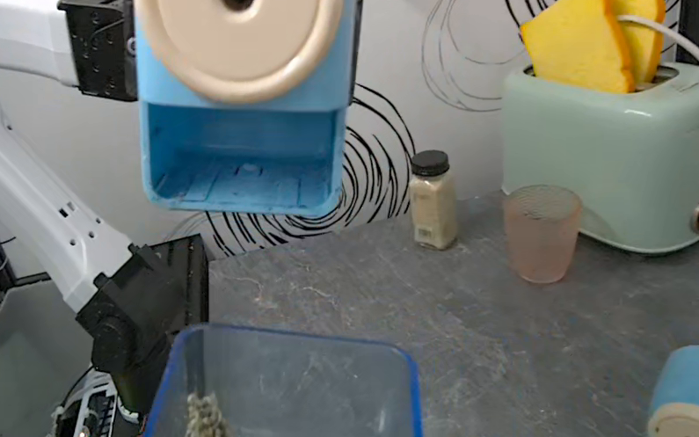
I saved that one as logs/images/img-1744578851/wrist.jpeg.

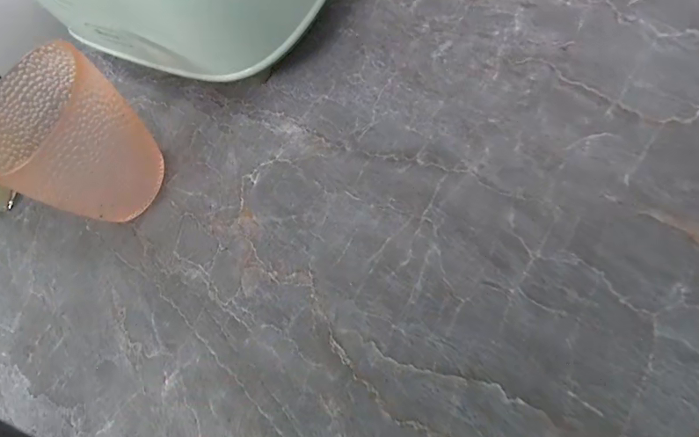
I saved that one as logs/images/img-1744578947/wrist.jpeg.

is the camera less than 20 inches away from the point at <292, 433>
yes
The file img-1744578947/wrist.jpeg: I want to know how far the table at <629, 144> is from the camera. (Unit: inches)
9.1 inches
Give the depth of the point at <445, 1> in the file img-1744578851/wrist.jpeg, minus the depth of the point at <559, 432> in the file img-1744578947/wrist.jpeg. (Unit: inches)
23.4 inches
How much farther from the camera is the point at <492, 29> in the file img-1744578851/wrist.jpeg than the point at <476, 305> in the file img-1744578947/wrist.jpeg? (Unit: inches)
23.6 inches
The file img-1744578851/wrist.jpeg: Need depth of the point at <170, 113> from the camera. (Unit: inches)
6.5 inches
